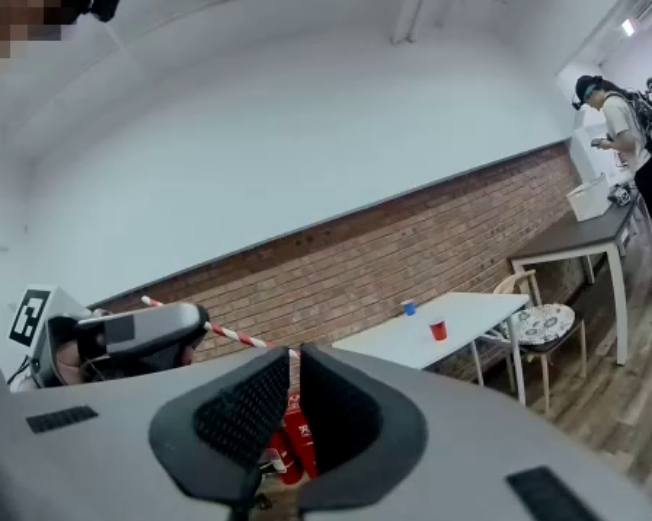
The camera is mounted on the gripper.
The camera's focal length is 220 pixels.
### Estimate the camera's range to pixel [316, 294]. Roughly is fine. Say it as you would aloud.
one hundred thirty-five centimetres

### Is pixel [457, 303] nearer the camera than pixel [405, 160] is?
yes

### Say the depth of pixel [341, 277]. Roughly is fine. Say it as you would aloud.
one hundred thirty-seven centimetres

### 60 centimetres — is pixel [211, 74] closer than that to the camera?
no

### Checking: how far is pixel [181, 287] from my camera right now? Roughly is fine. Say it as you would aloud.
one hundred twenty-six centimetres

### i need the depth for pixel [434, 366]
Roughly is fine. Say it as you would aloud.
one hundred thirty-seven centimetres

